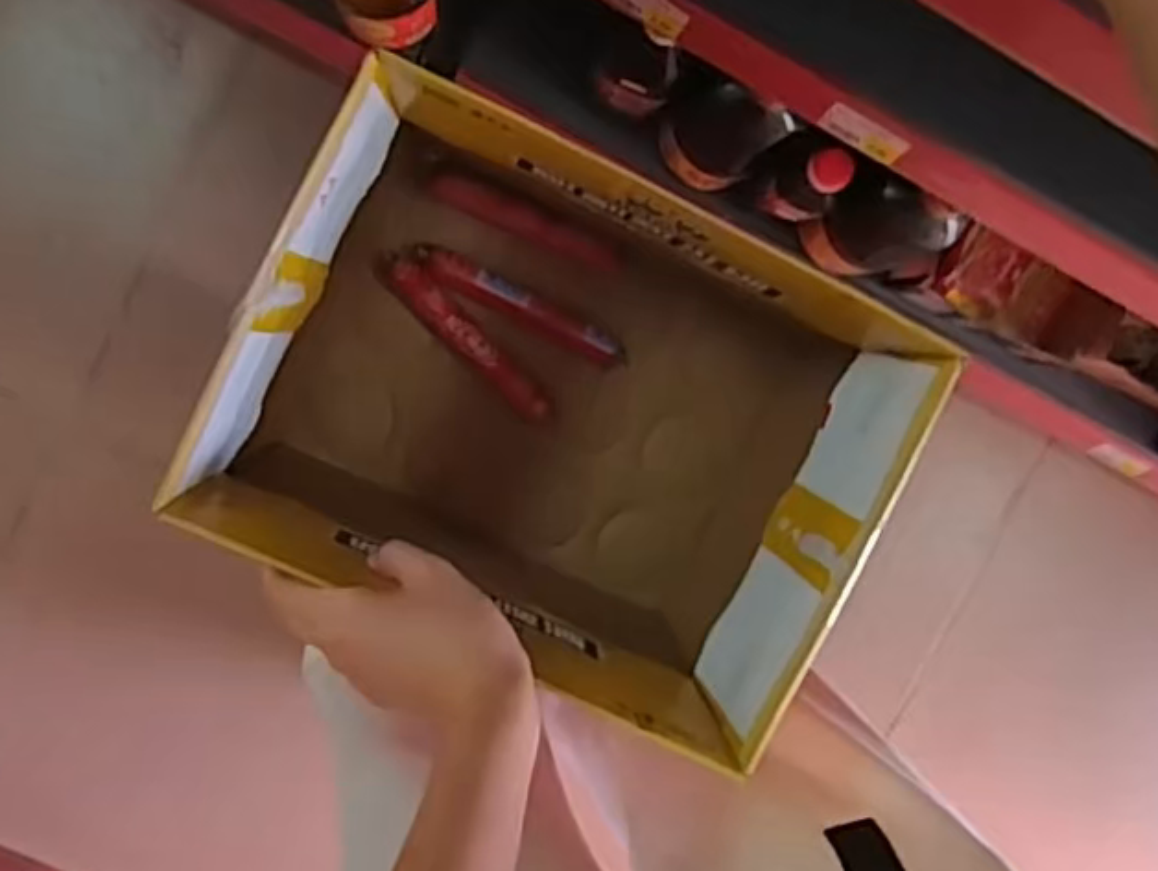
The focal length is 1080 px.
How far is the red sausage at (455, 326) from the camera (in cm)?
72.4
